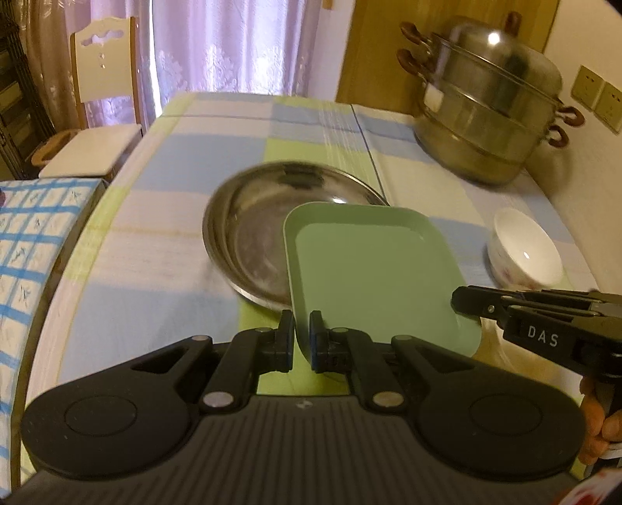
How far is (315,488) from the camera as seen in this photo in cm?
3.6

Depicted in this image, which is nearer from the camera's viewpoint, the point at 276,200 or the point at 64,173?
the point at 276,200

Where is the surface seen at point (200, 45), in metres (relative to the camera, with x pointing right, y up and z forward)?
(-0.518, 1.011, 1.131)

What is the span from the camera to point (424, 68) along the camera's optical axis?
0.423 m

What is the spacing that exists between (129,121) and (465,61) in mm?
1652

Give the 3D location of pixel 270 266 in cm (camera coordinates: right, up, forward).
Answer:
(-3.4, -2.0, 29.4)

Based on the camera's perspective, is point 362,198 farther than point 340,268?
Yes

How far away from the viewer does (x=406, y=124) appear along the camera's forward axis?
578mm

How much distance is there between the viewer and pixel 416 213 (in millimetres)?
238

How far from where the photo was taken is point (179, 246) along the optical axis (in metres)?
0.296

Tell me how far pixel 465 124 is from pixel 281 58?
117.8 cm

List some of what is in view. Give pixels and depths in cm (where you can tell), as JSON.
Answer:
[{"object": "white bowl", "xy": [525, 249], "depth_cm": 32.0}, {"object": "white chair", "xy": [101, 97], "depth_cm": 97.3}, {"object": "green rectangular plate", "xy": [369, 272], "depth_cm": 20.5}, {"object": "blue-checked cloth", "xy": [31, 233]}, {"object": "tall steel steamer pot", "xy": [490, 105], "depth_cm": 35.0}, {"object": "round steel plate", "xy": [249, 233], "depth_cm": 31.1}]

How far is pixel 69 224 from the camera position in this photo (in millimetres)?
617

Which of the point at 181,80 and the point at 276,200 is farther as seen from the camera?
the point at 181,80

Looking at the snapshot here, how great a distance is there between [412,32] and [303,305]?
52.0 cm

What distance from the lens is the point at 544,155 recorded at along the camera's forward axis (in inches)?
20.17

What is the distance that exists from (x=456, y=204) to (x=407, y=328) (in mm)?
320

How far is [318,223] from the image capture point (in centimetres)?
22.9
